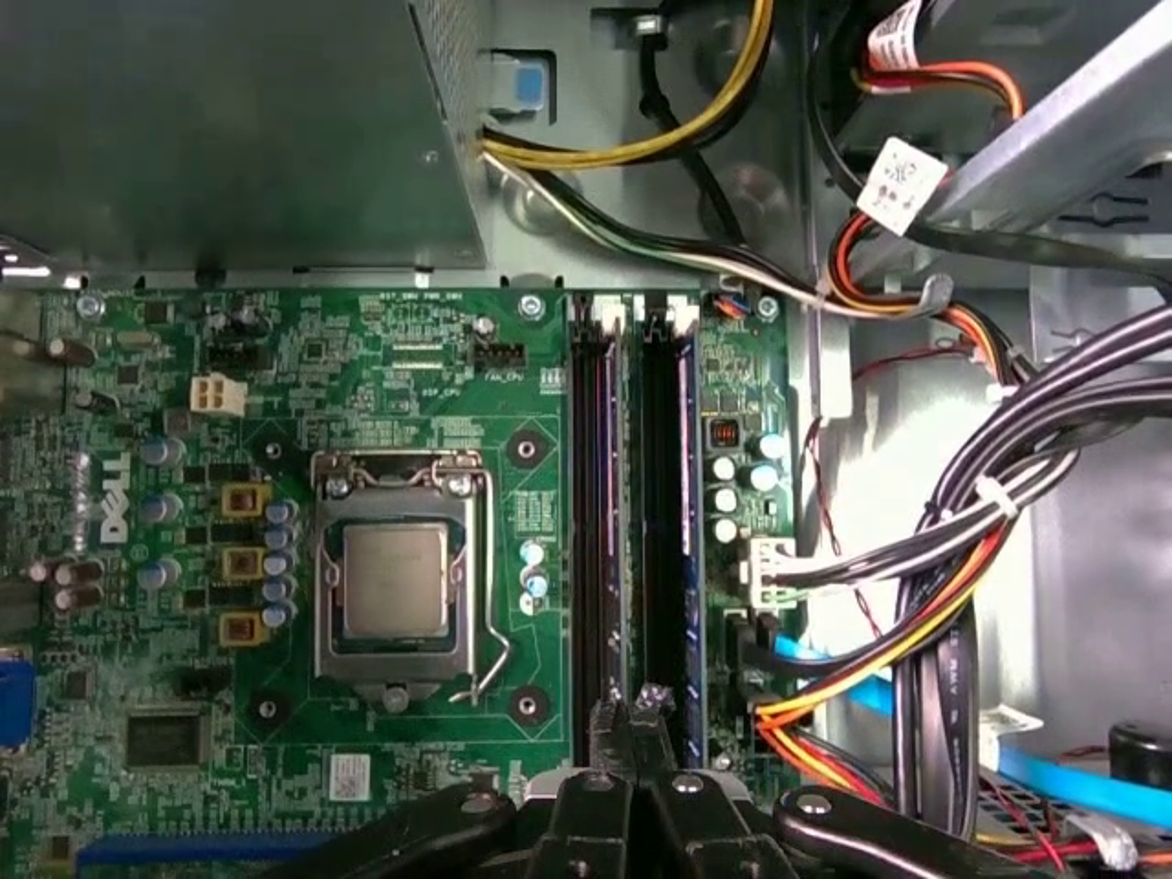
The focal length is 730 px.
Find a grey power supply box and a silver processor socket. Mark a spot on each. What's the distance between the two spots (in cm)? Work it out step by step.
Grey power supply box: pixel (220, 130), depth ≈ 14.4 cm
Silver processor socket: pixel (396, 585), depth ≈ 20.7 cm
Gap across the image ≈ 10.4 cm
Depth gap = 20.7 - 14.4 = 6.3 cm
Distance = sqrt(gap across the image^2 + depth gap^2) = sqrt(10.4^2 + 6.3^2) = 12.2 cm
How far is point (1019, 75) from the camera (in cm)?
19.2
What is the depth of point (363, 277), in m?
0.226
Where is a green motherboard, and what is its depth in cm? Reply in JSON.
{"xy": [368, 348], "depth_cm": 21.9}
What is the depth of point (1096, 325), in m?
0.177
